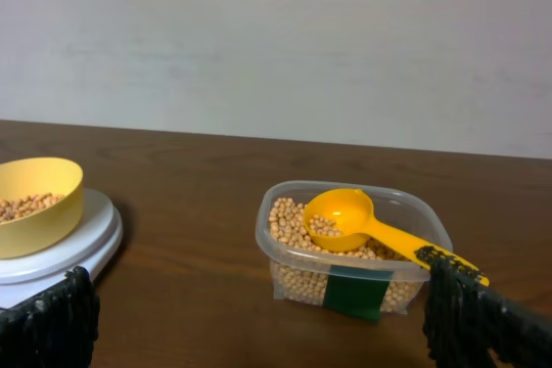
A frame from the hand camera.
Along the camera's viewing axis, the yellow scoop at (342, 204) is 32.4 cm out.
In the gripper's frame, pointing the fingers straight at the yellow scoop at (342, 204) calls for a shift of 8.5 cm right and 8.4 cm down.
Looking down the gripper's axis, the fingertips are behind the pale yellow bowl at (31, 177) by 24.3 cm.
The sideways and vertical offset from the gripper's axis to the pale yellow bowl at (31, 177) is 23.6 cm left and 6.8 cm down.
